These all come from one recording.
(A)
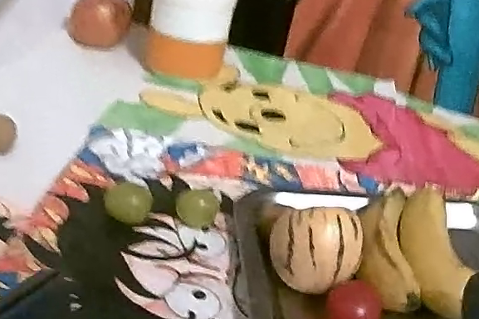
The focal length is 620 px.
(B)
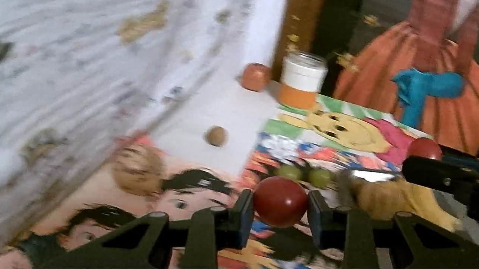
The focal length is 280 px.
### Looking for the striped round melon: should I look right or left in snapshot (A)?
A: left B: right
B

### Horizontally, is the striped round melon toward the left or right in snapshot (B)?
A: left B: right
A

